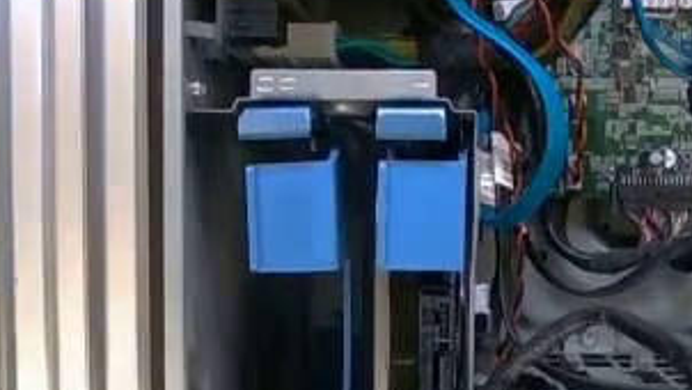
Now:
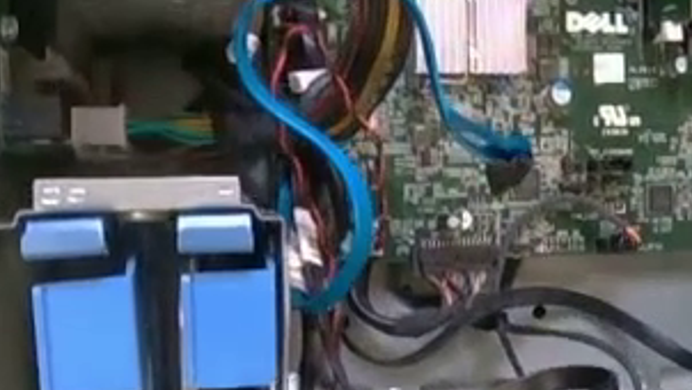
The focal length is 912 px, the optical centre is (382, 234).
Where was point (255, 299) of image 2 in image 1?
[446, 188]
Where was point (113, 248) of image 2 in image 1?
[318, 136]
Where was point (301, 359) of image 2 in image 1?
[493, 275]
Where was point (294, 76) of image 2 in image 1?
[498, 4]
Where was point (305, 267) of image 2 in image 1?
[497, 188]
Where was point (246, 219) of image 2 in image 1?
[441, 111]
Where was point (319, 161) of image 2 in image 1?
[516, 75]
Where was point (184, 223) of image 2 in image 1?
[383, 113]
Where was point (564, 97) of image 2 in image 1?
out of view
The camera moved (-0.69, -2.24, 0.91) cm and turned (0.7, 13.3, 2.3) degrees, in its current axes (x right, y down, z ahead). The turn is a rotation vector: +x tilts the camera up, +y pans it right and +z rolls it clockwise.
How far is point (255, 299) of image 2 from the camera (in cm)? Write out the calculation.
Same point in image 1: (446, 188)
Lens distortion: small
With the camera's turn undone = (446, 188) rotated by (-0.7, -13.3, -2.3) degrees = (231, 201)
Disparity in y = 201 − 299 = -98 px
Pixels from centre = 201 − 234 = -33 px
Depth = (focal length × move down − pixels from centre × move ahead) / disparity = (912 × (-2.24) − (-33) × 0.91) / (-98) = (-2042.88 − (-30.03)) / (-98) = -2012.85 / (-98) = 20.5 cm
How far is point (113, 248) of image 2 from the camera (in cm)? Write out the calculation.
Same point in image 1: (318, 136)
Lens distortion: small
With the camera's turn undone = (318, 136) rotated by (-0.7, -13.3, -2.3) degrees = (94, 150)
Disparity in y = 150 − 248 = -98 px
Pixels from centre = 150 − 234 = -84 px
Depth = (focal length × move down − pixels from centre × move ahead) / disparity = (912 × (-2.24) − (-84) × 0.91) / (-98) = (-2042.88 − (-76.44)) / (-98) = -1966.44 / (-98) = 20.1 cm
